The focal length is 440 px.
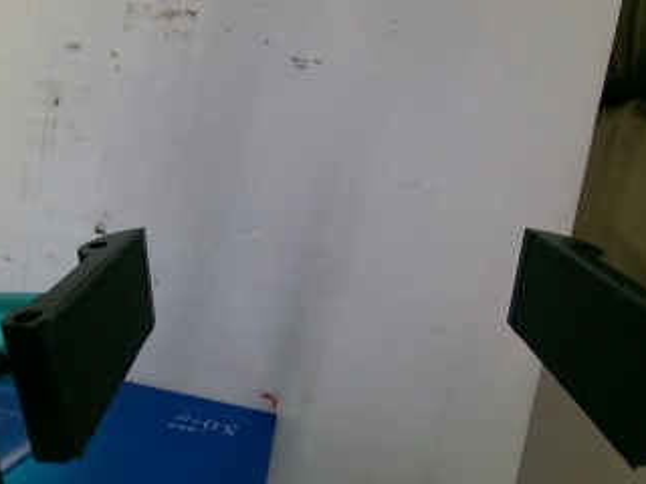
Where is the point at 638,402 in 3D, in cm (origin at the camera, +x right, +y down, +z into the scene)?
(5.1, 2.6, 7.4)

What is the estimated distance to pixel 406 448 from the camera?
9.93 inches

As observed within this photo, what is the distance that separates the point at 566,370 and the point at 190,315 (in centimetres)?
19.8

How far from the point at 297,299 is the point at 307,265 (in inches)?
0.79

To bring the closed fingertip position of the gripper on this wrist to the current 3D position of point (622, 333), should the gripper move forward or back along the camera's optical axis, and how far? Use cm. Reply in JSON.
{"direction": "back", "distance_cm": 3.6}

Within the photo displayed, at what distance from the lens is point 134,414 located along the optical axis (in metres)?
0.219

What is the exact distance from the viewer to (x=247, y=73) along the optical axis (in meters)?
0.236

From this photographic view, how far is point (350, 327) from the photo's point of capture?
0.810 ft

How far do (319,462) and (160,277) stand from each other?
14.0 centimetres

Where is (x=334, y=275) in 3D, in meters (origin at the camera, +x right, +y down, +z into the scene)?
(0.006, 0.018, 0.245)

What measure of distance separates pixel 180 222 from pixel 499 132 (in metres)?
0.181

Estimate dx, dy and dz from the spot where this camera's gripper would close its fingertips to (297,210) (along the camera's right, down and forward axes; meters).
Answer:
(-0.016, -0.025, 0.128)

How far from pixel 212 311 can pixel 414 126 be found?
0.151 metres

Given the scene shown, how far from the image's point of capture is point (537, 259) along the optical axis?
0.100 m

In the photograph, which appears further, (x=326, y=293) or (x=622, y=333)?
(x=326, y=293)

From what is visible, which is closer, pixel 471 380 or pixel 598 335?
pixel 598 335

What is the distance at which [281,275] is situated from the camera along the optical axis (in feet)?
0.800

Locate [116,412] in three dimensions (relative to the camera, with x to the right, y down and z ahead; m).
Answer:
(-0.106, 0.088, 0.217)

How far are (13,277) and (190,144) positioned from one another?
0.130m

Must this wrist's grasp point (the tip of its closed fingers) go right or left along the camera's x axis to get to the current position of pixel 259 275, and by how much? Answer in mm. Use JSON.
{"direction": "left", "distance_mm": 38}

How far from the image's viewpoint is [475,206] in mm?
244

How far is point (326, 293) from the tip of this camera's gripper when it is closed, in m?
0.133

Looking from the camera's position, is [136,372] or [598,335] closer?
[598,335]

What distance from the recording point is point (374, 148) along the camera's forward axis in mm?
241

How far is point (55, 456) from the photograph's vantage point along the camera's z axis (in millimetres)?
65
